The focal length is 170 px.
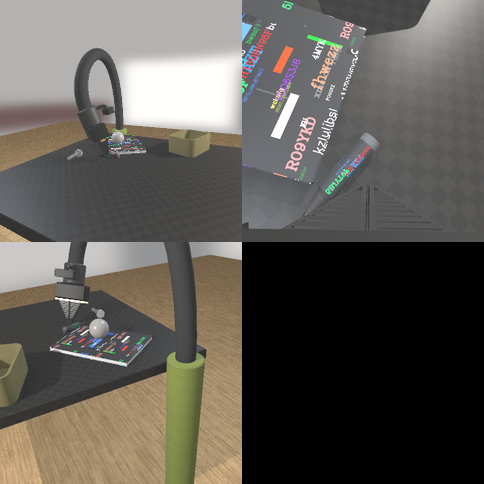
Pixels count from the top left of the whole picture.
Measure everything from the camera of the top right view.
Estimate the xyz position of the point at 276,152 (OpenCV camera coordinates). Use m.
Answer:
(-0.072, 0.027, 0.145)

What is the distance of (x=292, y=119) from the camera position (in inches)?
6.07

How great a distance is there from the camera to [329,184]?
13.7 centimetres

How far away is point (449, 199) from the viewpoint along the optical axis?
159 mm

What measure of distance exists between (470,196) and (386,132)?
10.3 centimetres

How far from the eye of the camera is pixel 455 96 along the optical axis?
7.52 inches

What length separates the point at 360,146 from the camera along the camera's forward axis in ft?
0.484

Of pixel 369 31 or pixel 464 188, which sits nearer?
pixel 464 188

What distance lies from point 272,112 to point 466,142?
0.196 m

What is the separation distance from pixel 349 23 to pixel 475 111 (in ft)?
0.570

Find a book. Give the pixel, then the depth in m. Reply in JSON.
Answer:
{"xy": [282, 85], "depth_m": 0.162}

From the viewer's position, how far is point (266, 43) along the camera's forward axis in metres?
0.172

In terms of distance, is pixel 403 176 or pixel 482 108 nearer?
pixel 403 176

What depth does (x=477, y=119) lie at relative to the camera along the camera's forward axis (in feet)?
0.609

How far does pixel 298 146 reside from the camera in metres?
0.148

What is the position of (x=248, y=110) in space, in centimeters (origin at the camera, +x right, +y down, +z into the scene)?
(-9.9, -0.9, 15.3)

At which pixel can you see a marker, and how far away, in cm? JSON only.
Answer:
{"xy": [343, 171], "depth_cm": 14.0}

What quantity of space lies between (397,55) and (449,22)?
0.310 feet
